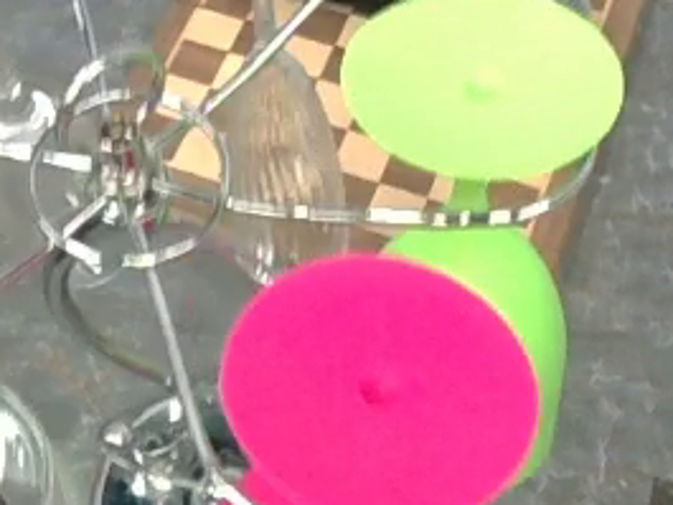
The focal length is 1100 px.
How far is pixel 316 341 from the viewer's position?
262 mm

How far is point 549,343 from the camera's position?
1.217ft

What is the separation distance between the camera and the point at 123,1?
77.3 centimetres

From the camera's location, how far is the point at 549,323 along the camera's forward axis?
1.215 feet

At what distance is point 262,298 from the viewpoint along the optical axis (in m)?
0.265

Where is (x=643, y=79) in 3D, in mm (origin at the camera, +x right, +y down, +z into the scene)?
(203, -112, 742)

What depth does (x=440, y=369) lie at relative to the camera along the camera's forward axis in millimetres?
262

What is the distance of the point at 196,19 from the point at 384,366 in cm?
51.2

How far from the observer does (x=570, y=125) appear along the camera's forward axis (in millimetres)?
292

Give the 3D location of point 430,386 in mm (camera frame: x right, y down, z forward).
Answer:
(22, 32, 259)

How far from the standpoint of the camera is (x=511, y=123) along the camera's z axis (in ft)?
0.965

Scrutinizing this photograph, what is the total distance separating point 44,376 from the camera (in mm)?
626

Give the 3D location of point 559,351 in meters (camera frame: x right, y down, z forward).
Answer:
(0.077, 0.035, 0.379)
